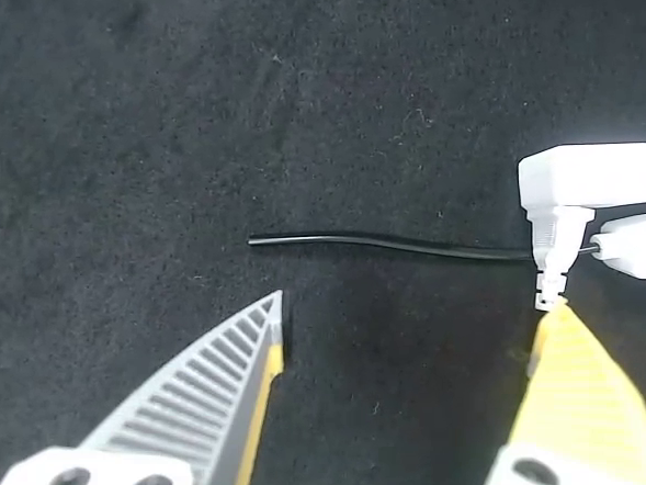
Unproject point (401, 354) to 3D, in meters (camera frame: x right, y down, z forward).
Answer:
(0.028, 0.040, 0.181)

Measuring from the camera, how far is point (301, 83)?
0.18 meters

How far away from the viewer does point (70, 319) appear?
16.1 centimetres

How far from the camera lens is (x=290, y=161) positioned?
17.7 centimetres

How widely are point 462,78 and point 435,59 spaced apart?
12 mm

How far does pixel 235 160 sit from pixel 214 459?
114mm

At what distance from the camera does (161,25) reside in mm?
171

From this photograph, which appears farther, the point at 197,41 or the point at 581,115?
the point at 581,115

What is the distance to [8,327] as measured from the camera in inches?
6.22

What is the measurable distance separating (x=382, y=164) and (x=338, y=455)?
10.4 cm

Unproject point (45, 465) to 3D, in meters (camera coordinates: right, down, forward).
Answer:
(-0.039, 0.031, 0.070)

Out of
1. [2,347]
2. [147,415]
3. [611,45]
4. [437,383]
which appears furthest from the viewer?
[611,45]

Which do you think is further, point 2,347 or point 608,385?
point 2,347

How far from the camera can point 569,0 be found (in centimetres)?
20.1

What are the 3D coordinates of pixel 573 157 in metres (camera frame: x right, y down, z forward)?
(0.084, -0.029, 0.170)

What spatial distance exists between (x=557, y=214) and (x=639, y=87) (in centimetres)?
7.8

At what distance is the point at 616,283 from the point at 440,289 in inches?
2.88

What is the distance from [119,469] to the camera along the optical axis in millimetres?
71

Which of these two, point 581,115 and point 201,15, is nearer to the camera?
point 201,15

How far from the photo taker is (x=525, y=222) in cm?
19.2

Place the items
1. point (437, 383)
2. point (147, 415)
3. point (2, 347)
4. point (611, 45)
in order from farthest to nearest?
point (611, 45) > point (437, 383) > point (2, 347) > point (147, 415)

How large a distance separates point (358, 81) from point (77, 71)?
0.318 ft

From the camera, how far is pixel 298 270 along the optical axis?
0.576ft
